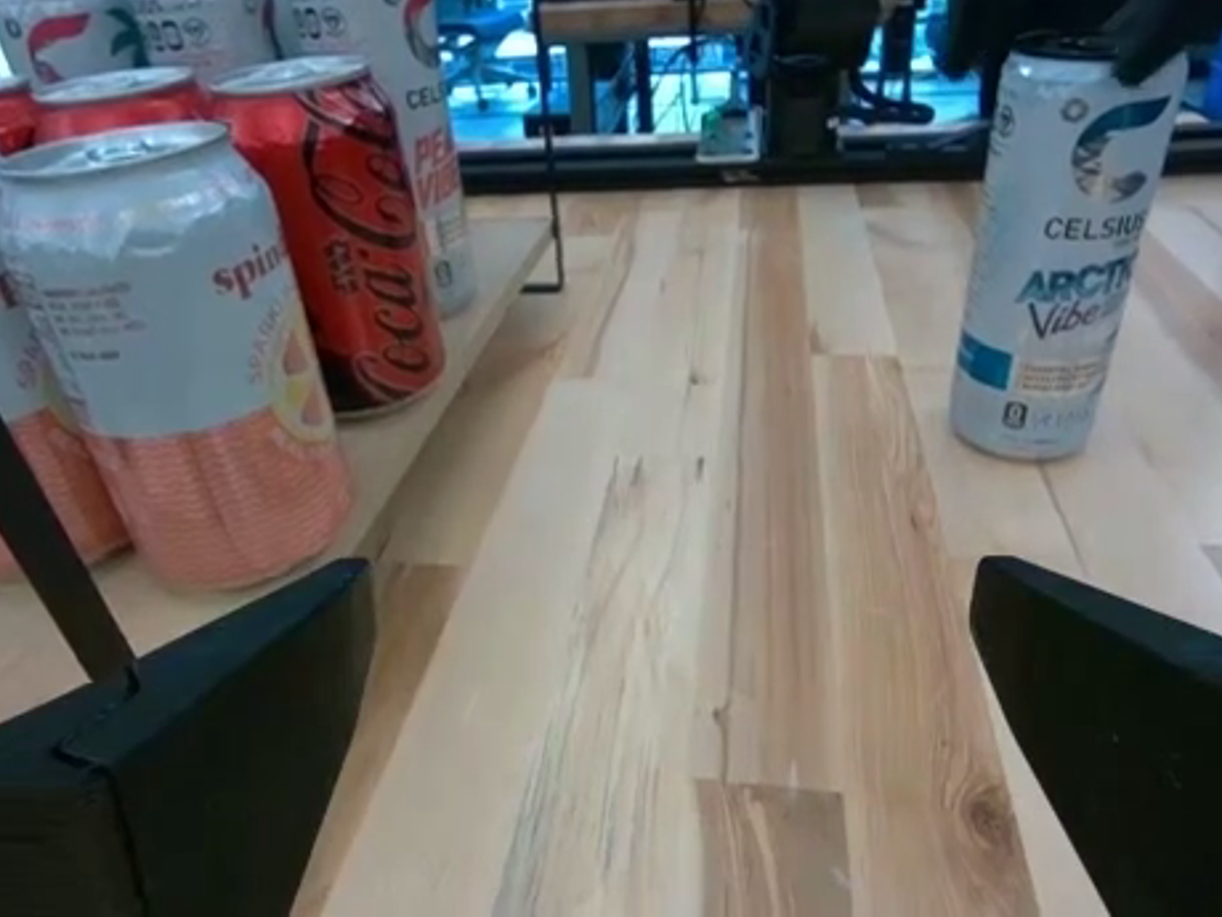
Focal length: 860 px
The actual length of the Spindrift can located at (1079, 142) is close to 15.9 centimeters.
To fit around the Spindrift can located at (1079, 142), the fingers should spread 5.8 centimeters.
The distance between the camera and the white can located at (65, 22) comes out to 34.7 centimeters.
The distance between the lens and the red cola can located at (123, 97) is 28.1 centimeters.
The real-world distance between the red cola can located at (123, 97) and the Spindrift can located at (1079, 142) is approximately 32.1 centimeters.
